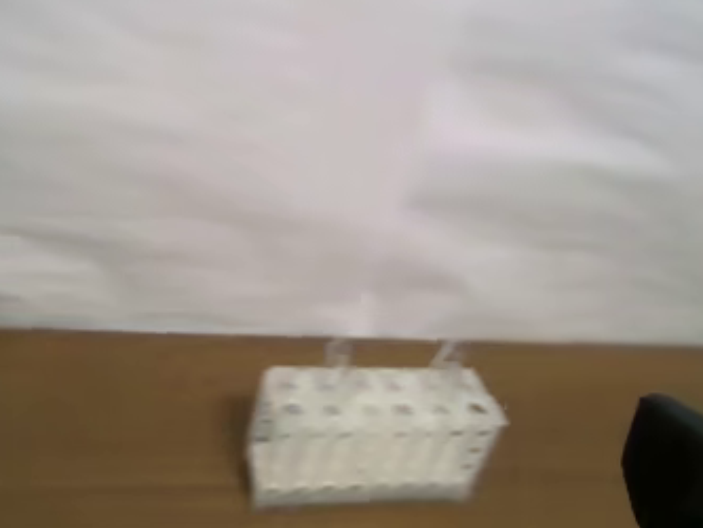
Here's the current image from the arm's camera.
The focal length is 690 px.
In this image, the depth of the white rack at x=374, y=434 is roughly 19.2 inches.
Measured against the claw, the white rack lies right.
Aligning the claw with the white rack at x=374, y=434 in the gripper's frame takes 1.7 inches right and 12.0 inches down.
